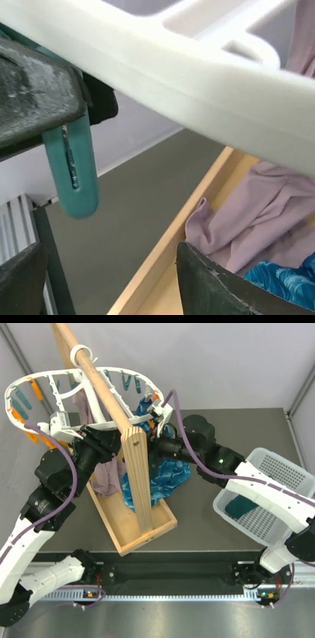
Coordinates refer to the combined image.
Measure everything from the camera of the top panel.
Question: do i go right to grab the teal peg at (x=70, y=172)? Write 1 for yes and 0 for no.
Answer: 0

